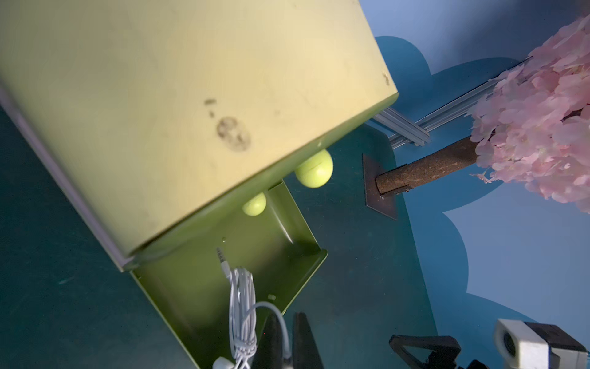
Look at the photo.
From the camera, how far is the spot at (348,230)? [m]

0.426 m

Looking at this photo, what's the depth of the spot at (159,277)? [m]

0.210 m

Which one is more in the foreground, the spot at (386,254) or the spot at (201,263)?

The spot at (201,263)

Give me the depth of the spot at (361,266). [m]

0.424 m

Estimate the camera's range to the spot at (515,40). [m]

0.440 m

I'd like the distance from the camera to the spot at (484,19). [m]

0.388 m

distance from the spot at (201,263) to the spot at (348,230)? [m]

0.291 m

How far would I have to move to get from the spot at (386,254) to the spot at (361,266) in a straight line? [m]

0.103 m

